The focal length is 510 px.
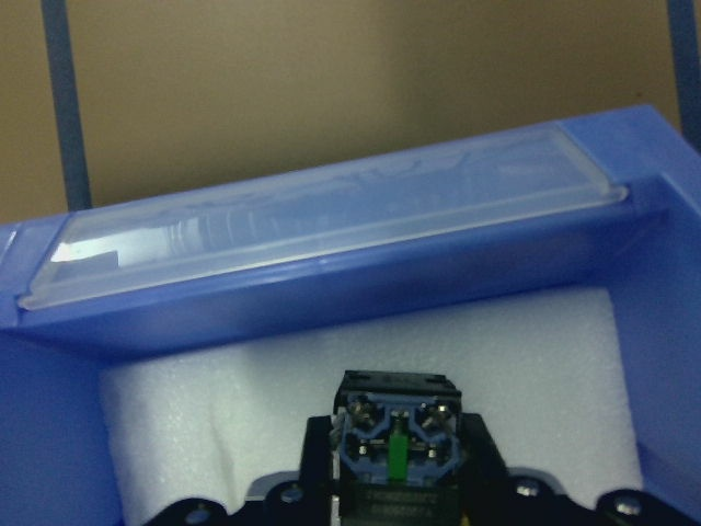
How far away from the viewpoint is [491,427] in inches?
8.50

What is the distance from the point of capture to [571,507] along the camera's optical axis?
111mm

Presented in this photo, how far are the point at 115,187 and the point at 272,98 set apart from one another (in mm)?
90

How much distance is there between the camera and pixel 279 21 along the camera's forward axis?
0.824ft

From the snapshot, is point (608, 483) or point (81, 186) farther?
point (81, 186)

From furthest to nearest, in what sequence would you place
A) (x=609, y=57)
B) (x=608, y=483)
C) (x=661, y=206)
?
(x=609, y=57)
(x=608, y=483)
(x=661, y=206)

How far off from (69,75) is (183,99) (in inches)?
2.35

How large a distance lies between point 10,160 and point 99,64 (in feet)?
0.22

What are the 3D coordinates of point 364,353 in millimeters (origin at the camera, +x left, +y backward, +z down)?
(-5, -222, 39)

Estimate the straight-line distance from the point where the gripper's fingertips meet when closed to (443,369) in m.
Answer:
0.07

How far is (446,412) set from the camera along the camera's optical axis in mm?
145

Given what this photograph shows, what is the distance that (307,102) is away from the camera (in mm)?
250

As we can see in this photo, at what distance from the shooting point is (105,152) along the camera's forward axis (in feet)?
0.83

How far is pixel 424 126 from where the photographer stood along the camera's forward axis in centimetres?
24.6

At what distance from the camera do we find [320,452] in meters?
0.14

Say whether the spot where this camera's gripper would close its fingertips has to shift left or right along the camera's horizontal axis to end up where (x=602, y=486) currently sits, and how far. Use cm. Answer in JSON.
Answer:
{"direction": "right", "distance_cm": 9.0}

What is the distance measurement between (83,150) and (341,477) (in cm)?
21.0

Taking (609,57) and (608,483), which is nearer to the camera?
(608,483)

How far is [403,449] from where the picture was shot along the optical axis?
0.450 ft

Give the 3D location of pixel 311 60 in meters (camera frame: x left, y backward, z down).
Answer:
(0.021, -0.250, -0.100)

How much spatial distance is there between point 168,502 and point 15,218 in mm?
159

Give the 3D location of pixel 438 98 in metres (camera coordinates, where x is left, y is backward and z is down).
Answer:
(-0.041, -0.246, -0.081)

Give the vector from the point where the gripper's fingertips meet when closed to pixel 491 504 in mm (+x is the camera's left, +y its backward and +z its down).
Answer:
(-18, 47, -4)

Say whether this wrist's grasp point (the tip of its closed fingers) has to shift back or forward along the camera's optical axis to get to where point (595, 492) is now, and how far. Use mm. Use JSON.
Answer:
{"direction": "forward", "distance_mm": 49}

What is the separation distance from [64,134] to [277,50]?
0.12 m

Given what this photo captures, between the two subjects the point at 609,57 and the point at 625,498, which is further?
the point at 609,57

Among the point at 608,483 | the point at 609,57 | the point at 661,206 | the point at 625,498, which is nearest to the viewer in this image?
the point at 625,498
